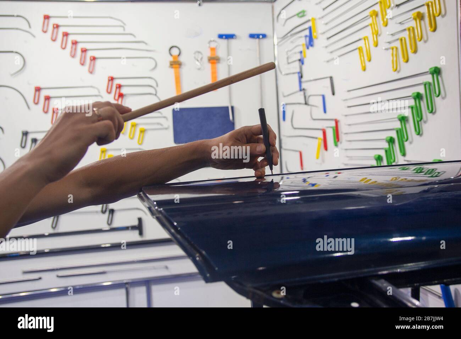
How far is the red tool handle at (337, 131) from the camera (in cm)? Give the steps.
Edge pixels: (336, 118), (338, 141)
True span across the line of sight ~ 12.6 cm
Span in the image = sqrt((338 - 336)**2 + (141 - 118)**2) = 23 px
Focal length ~ 350 px
Depth = focal length * true span / span in the image = 350 * 12.6 / 23 = 191.7 cm
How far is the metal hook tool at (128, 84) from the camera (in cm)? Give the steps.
Edge pixels: (106, 85), (157, 85)
True span across the line of sight ~ 34.0 cm
Span in the image = 157 - 106 = 51 px
Depth = focal length * true span / span in the image = 350 * 34.0 / 51 = 233.3 cm
